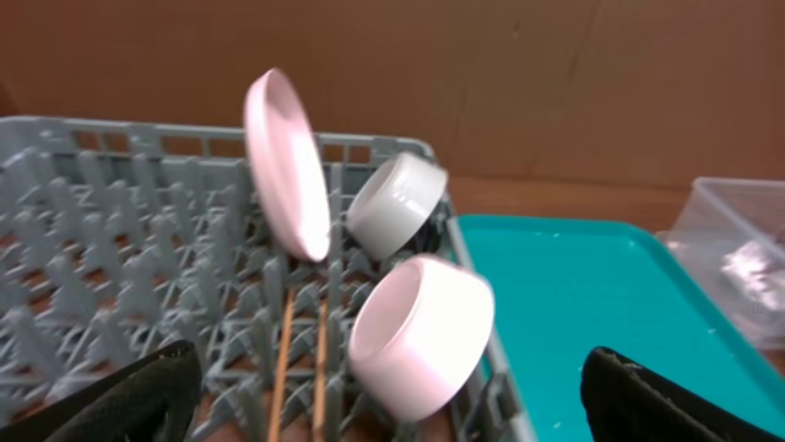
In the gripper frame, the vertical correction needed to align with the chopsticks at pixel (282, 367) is 7.0 inches down.
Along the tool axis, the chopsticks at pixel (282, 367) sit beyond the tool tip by 6.7 inches.
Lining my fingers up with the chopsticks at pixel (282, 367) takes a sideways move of 3.6 inches to the left.
